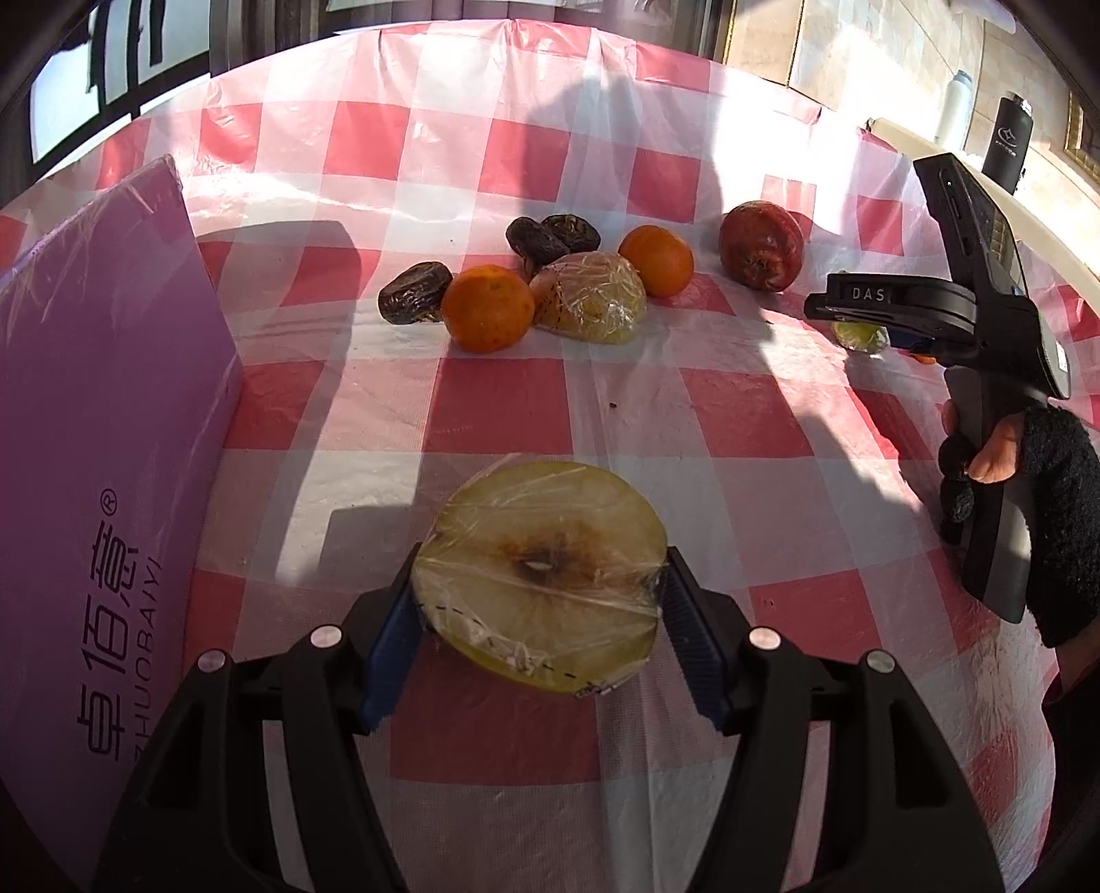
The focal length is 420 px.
Operator: Horizontally in the camera view, the space between the red apple @ 762,243 and the plastic-wrapped half apple @ 540,562 lies on which side of the red apple @ 762,243, left or right?
Robot: Left.
Operator: To push the red apple @ 762,243 toward the plastic-wrapped half apple @ 540,562, should I put my hand on the right or left side of the red apple @ 762,243, as seen from the camera?
Robot: Right.
